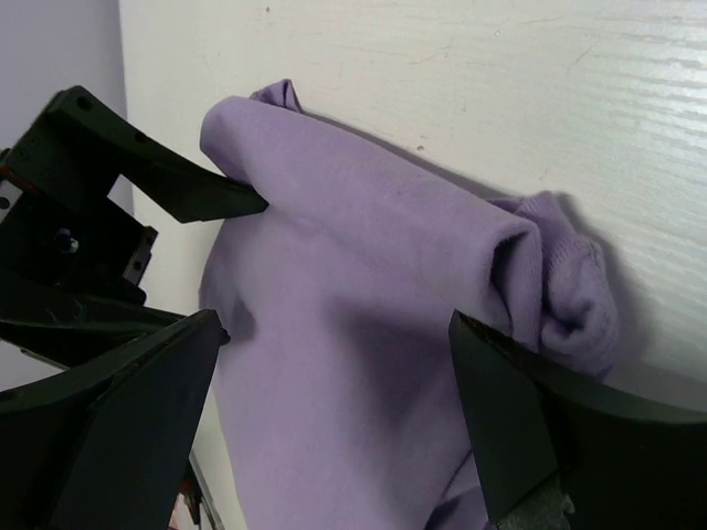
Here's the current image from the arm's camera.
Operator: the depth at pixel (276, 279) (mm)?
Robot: around 236 mm
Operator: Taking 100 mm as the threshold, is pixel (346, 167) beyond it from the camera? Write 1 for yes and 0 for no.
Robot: 1
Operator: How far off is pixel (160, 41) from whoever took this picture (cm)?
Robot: around 43.8 cm
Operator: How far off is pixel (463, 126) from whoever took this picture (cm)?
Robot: around 14.5 cm
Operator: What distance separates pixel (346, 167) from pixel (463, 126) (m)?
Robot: around 0.044 m
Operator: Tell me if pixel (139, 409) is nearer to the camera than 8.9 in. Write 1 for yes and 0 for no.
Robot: 1
